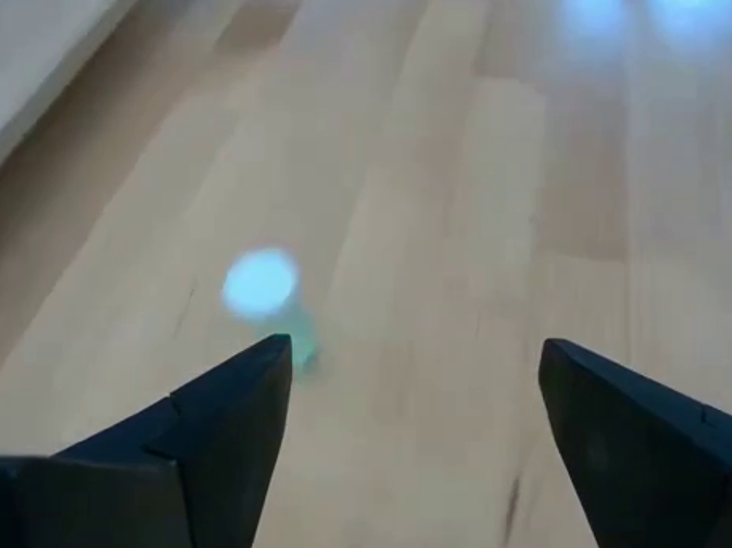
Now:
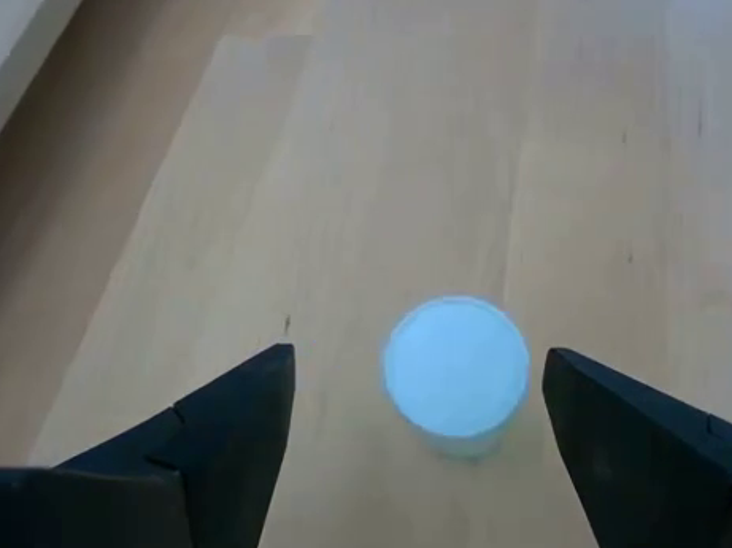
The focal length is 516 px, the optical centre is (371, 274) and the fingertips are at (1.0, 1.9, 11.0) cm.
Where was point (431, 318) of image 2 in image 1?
[252, 266]
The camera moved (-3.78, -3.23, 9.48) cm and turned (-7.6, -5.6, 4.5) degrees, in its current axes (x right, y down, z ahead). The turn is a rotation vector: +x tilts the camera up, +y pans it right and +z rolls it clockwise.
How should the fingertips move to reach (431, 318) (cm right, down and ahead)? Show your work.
In image 1: (252, 266)
Lens distortion: small
Corrected for the turn = (252, 266) rotated by (7.6, 5.6, -4.5) degrees = (300, 205)
Parallax in x = 300 - 431 = -131 px
Pixels from centre = 300 - 371 = -71 px
Depth = (focal length × move right - pixels from centre × move ahead) / parallax = (516 × (-3.78) - (-71) × 9.48) / (-131) = (-1950.48 - (-673.08)) / (-131) = -1277.4 / (-131) = 9.8 cm
Right of the camera = (x - centre x) × depth / focal length = (431 - 371) × 9.8 / 516 = 1.1 cm
Down from the camera = (y - centre y) × depth / focal length = (318 - 274) × 9.8 / 516 = 0.8 cm
Offset = (right, down, depth) - fingertips = (1.1, 0.8, 9.8) - (1.0, 1.9, 11.0) = (0.1, -1.1, -1.2) cm
Between the fingers? maybe
